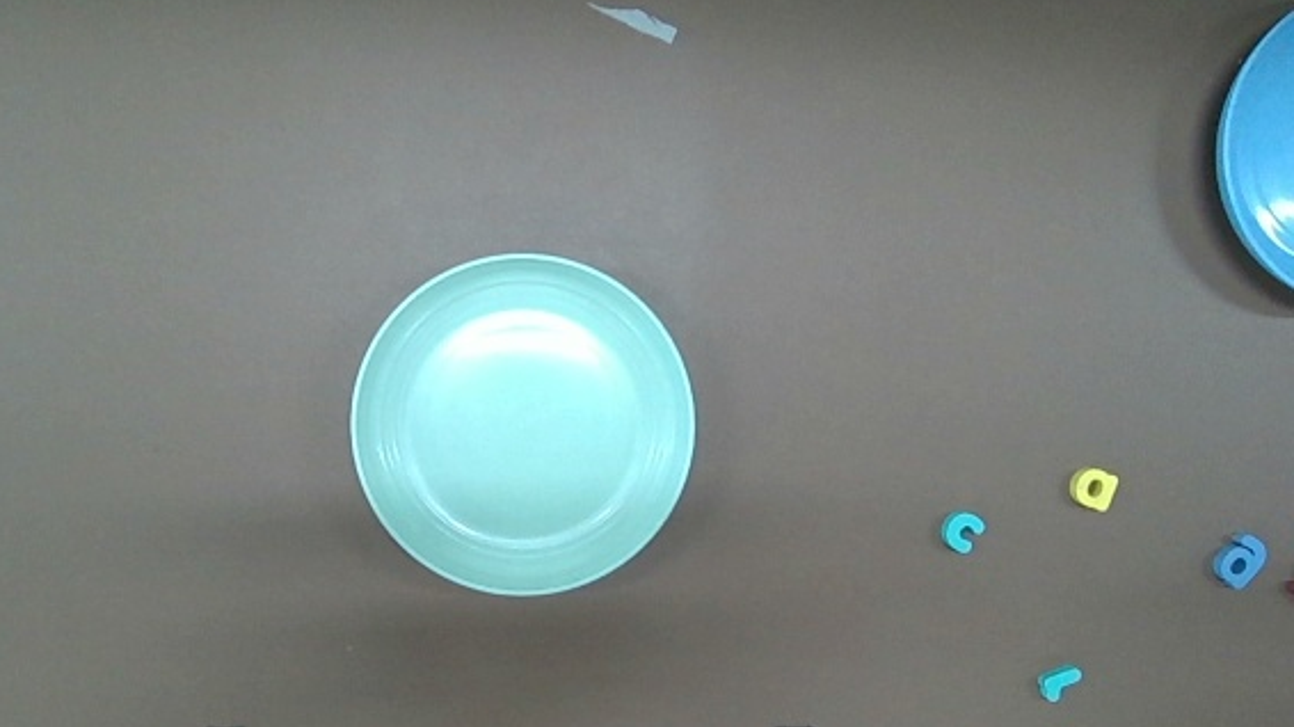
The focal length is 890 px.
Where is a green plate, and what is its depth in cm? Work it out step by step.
Location: (524, 426)
Edges: (350, 425), (696, 425)
Apparent size = 696 - 350 = 346 px
Real size ~ 19.9 cm
Distance = focal length * real size / apparent size = 890 * 19.9 / 346 = 51.2 cm
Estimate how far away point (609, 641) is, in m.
0.547
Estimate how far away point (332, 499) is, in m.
0.532
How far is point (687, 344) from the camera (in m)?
0.539
